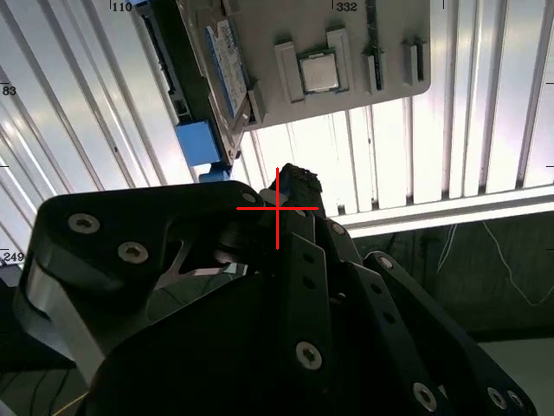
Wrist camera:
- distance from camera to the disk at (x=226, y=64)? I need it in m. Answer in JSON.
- {"value_m": 0.247}
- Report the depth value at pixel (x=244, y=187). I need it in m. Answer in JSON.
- {"value_m": 0.116}
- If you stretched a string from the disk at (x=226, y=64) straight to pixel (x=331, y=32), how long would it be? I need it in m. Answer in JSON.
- {"value_m": 0.109}
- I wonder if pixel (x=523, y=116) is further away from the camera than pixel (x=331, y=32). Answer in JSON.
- {"value": true}
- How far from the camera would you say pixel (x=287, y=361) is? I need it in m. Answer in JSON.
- {"value_m": 0.061}
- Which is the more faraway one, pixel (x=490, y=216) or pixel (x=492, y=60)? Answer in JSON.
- {"value": "pixel (x=490, y=216)"}
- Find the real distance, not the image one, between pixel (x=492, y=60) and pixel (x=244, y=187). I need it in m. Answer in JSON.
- {"value_m": 0.323}
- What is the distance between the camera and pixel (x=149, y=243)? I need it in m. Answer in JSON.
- {"value_m": 0.077}
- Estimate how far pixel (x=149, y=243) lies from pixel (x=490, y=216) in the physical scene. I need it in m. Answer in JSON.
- {"value_m": 0.431}
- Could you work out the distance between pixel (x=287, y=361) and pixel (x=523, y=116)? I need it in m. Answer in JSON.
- {"value_m": 0.395}
